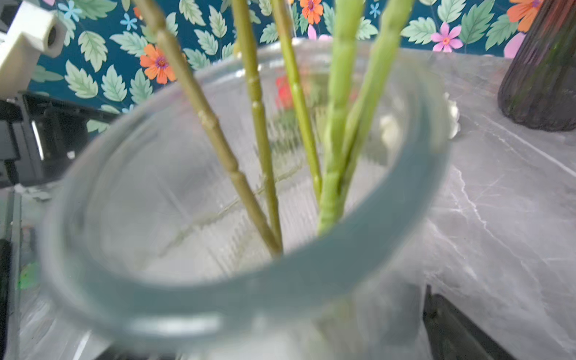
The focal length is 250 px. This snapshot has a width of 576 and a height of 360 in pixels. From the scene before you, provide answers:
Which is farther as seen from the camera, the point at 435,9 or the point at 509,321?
the point at 435,9

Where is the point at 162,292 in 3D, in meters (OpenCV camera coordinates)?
(-0.032, 0.027, 0.068)

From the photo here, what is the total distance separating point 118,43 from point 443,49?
27.31 inches

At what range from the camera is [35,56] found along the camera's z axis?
22.3cm

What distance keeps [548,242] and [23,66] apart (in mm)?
460

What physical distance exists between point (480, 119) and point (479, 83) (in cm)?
9.6

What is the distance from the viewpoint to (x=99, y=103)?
1.848 ft

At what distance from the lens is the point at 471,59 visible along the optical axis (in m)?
0.41

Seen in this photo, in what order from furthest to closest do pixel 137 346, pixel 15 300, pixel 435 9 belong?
1. pixel 435 9
2. pixel 15 300
3. pixel 137 346

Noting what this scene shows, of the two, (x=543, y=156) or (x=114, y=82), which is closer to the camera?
(x=543, y=156)

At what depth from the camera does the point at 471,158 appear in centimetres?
27.1

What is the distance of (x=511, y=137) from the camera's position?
276 millimetres

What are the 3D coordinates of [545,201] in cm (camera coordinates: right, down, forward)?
(24.1, 1.9, 21.7)

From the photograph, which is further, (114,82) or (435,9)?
(114,82)

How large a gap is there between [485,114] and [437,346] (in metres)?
0.34

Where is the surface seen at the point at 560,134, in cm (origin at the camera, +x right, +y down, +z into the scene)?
(31.3, -4.9, 26.0)

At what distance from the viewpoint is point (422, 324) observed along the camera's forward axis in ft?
0.60

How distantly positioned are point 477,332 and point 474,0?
1.819 feet

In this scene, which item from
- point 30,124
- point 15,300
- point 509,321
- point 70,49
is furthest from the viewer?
point 70,49

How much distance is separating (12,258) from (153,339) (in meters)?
0.45

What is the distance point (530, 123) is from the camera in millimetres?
273

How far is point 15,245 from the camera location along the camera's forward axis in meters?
0.37

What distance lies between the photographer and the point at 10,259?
356mm
